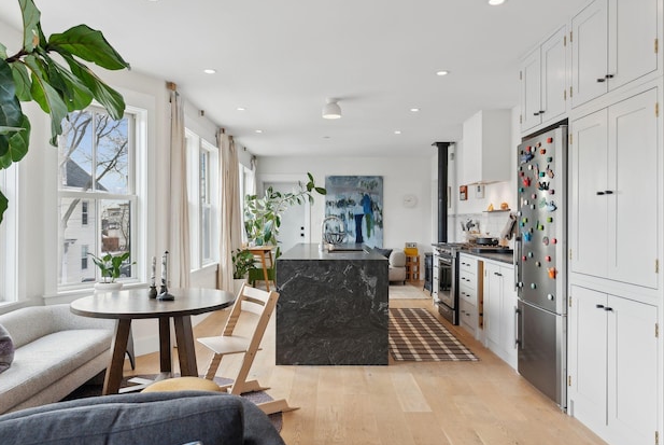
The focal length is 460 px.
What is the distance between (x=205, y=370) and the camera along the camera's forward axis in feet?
12.5

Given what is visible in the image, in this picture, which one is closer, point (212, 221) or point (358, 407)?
point (358, 407)

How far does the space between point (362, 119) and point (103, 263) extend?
3.53 m

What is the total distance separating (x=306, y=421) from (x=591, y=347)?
1.74 m

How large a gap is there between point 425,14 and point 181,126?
2849mm

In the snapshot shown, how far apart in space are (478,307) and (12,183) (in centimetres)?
416

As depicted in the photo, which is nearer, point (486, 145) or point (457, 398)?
point (457, 398)

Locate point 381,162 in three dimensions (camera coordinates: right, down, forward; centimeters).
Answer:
(102, -124, 954)

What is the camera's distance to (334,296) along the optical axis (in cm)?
392

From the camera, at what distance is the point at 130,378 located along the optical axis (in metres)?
3.57

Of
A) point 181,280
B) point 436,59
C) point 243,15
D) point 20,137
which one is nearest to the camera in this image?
point 20,137

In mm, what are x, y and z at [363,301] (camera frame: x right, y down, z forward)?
(265, 664, 3934)

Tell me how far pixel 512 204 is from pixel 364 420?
11.7 feet

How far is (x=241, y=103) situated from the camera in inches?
208

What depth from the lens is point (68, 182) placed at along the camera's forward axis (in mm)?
3921

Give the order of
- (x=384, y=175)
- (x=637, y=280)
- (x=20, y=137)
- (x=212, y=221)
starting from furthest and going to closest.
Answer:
(x=384, y=175)
(x=212, y=221)
(x=637, y=280)
(x=20, y=137)

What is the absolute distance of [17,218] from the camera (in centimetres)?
334

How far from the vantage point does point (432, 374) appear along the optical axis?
371cm

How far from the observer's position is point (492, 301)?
4.35m

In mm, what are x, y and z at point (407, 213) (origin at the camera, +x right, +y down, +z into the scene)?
(1549, -178, 9534)

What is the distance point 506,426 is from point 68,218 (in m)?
3.69

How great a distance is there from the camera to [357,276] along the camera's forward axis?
154 inches

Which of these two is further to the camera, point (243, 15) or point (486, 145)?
point (486, 145)
